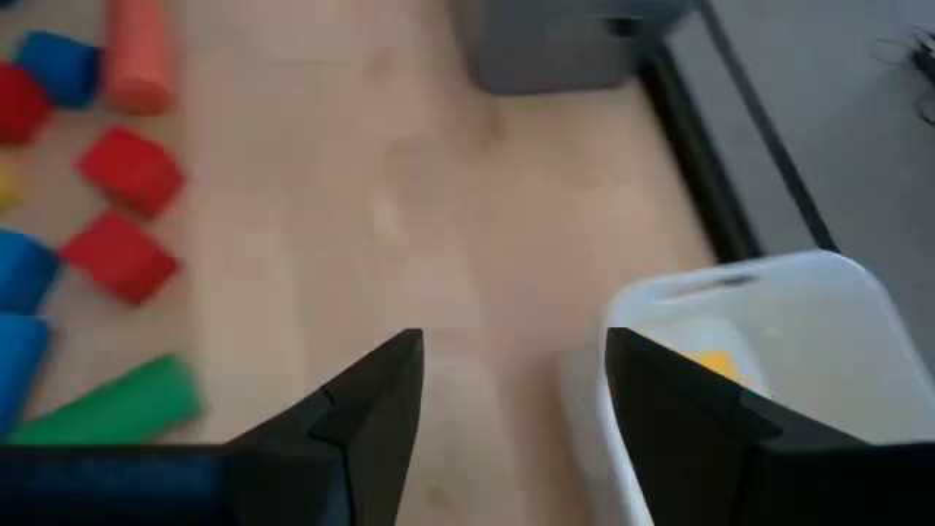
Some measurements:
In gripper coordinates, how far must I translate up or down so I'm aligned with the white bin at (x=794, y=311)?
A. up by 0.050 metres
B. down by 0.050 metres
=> B. down by 0.050 metres
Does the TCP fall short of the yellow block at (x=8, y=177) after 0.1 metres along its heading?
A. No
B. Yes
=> B. Yes
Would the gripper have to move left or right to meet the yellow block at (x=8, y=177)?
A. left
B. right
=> A. left
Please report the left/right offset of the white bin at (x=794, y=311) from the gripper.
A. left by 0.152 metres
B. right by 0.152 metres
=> B. right by 0.152 metres
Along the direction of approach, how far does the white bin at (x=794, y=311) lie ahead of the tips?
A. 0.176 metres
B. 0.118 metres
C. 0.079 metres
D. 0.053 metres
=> B. 0.118 metres
